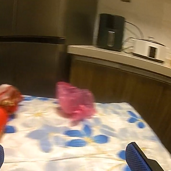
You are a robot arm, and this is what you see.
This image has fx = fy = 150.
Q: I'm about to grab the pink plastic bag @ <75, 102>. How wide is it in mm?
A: 102 millimetres
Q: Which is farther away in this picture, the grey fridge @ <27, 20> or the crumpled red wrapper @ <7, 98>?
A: the grey fridge
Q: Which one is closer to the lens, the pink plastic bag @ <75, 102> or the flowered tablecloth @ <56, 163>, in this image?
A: the flowered tablecloth
